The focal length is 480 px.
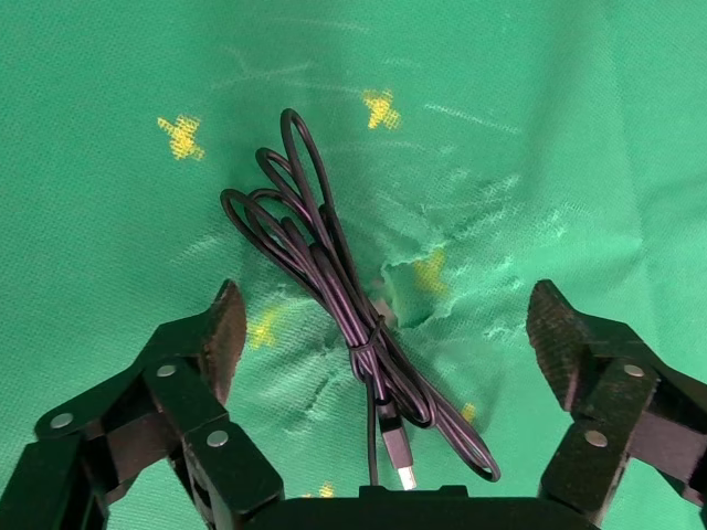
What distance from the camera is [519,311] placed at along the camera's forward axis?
18.4 cm

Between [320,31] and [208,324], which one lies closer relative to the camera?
[208,324]

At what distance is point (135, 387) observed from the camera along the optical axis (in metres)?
0.10

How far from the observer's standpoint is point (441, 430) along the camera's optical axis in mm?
172

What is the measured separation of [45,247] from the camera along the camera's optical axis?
14.6 centimetres

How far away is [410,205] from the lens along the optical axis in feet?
0.56

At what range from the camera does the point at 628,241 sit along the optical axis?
7.56 inches

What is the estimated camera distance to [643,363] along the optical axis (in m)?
0.10

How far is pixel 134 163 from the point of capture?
5.88 inches

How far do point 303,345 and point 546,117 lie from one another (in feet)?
0.40

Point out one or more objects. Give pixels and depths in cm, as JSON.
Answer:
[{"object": "USB plug", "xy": [397, 444], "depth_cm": 16.6}]

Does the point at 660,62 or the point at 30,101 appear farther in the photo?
the point at 660,62

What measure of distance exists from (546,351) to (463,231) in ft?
0.18

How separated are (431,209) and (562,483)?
0.369 ft

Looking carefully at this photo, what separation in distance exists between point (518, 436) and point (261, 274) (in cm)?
12.0

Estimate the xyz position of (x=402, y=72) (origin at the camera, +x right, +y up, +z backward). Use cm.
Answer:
(1.7, 6.6, -16.5)

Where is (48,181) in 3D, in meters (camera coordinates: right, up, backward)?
(-0.092, 0.025, -0.144)

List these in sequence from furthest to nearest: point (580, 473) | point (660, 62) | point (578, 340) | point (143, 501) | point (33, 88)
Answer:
point (660, 62), point (143, 501), point (33, 88), point (578, 340), point (580, 473)
